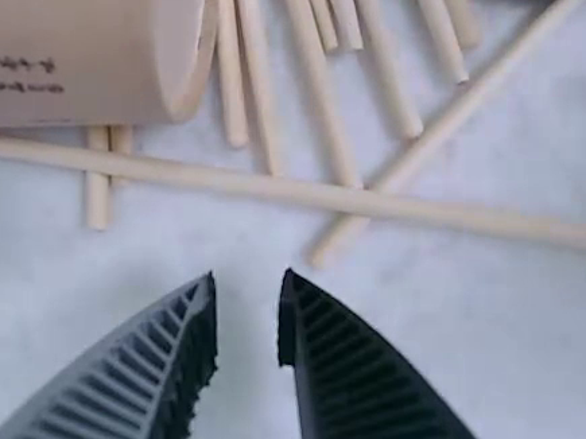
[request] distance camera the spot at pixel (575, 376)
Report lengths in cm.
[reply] It's roughly 17.5cm from the lens.
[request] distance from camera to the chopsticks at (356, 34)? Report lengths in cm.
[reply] It's 17.4cm away.
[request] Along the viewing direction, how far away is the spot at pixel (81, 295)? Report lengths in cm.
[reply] 17.7cm or so.
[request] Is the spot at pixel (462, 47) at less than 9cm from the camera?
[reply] no
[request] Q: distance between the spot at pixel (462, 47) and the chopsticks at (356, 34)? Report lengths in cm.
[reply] About 3.0cm apart.
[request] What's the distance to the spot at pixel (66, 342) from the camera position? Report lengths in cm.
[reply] 17.7cm, roughly.
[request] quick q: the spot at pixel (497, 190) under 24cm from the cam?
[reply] yes
